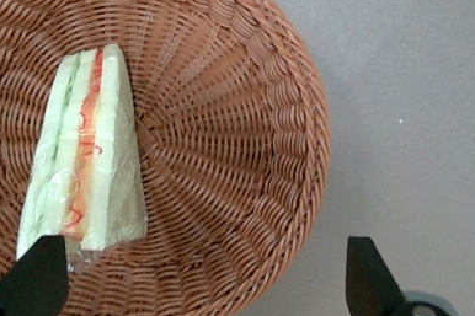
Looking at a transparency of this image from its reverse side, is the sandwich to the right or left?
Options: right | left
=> right
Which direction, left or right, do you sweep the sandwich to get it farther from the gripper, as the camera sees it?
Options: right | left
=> left
